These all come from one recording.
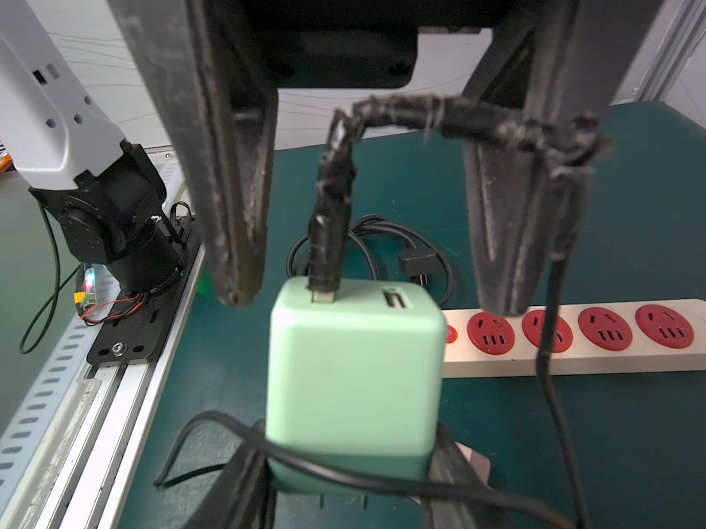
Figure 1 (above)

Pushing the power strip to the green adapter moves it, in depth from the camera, closer
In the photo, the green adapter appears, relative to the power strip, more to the left.
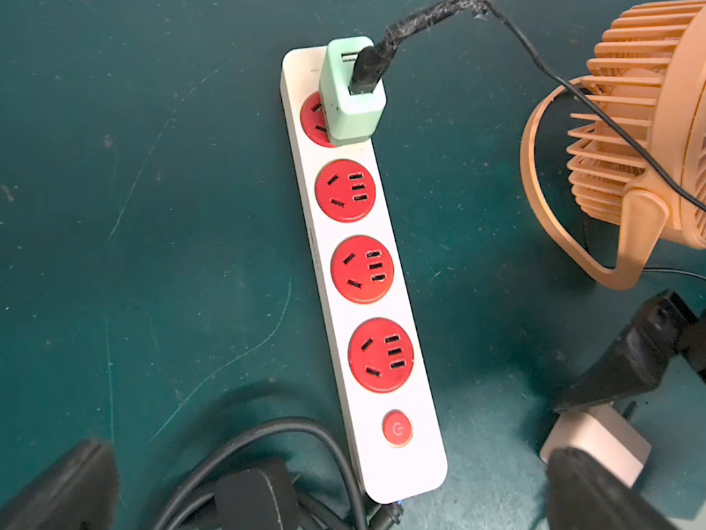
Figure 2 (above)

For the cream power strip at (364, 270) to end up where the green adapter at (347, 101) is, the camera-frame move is 1 centimeter left, 8 centimeters up and 2 centimeters back.
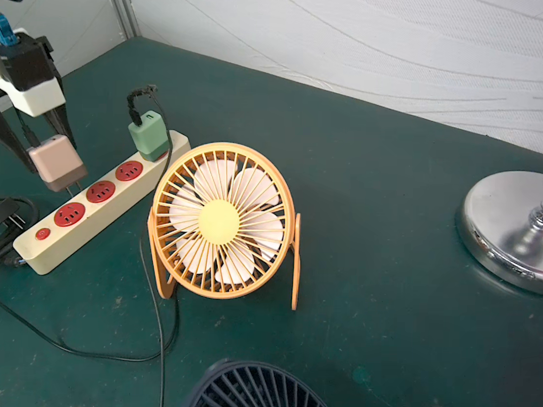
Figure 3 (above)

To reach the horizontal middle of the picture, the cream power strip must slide right.
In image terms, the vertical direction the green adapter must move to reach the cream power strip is down.
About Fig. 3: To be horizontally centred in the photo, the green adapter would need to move right.
